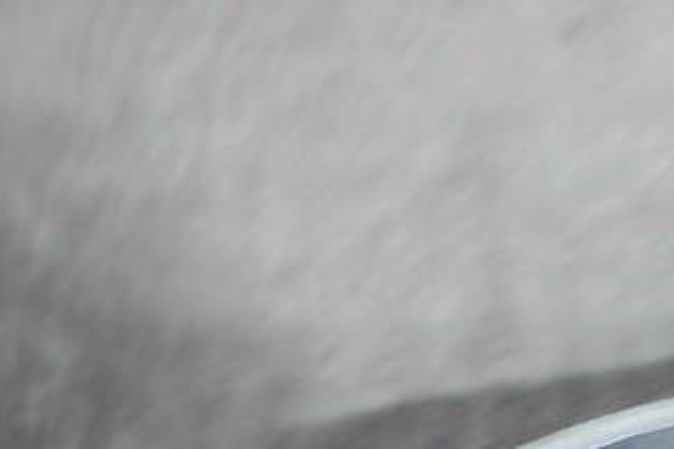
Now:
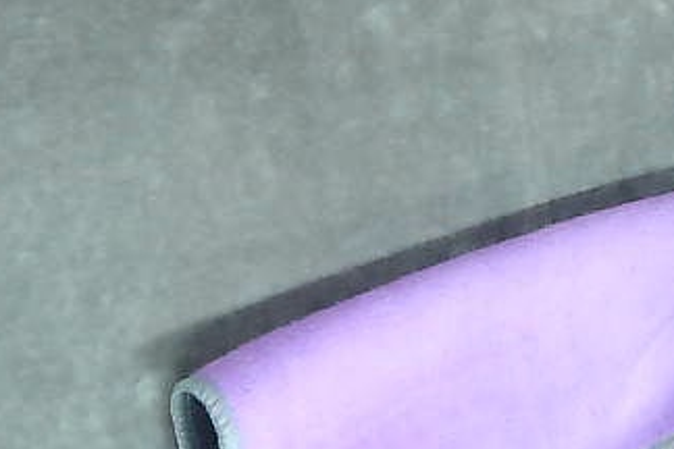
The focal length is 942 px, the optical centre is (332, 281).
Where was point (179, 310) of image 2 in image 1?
out of view
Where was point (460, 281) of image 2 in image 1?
out of view
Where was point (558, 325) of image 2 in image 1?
out of view
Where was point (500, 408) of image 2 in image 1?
out of view
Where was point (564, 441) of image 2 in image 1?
out of view
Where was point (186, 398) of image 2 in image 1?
out of view
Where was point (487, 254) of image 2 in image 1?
out of view
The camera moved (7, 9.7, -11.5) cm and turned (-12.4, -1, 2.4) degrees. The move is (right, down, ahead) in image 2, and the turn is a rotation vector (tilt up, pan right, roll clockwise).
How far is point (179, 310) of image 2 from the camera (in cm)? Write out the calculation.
In image 1: out of view, so can't triangulate
Depth ≈ 29.2 cm
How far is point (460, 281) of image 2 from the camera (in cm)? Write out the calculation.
In image 1: out of view, so can't triangulate
Depth ≈ 33.1 cm
